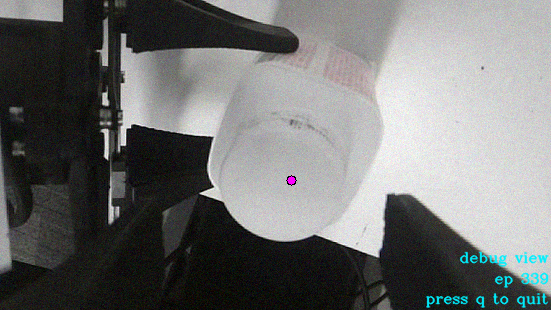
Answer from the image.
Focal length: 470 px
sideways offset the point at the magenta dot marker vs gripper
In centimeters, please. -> About 0.6 centimetres right.
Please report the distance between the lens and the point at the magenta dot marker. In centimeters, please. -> 14.1 centimetres or so.
